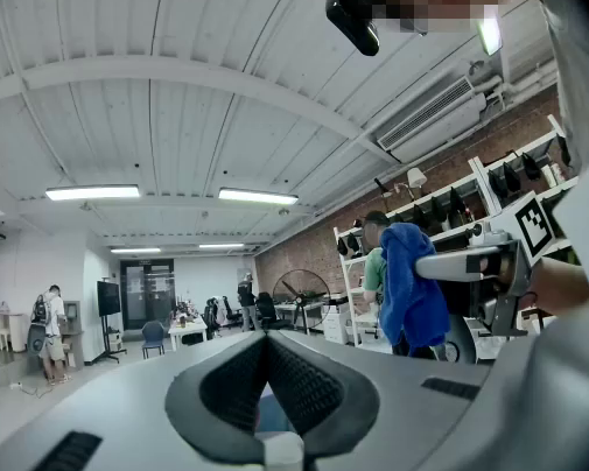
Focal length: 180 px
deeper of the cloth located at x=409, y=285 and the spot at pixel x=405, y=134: The spot at pixel x=405, y=134
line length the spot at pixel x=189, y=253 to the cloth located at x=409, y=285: 5.97 metres
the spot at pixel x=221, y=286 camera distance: 5.28 metres
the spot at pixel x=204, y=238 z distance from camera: 4.43 metres
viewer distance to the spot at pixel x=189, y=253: 5.01 metres
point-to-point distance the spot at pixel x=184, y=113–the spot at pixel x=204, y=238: 3.67 metres
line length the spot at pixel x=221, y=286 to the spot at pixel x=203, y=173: 4.17 metres
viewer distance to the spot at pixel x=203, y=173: 2.20 metres
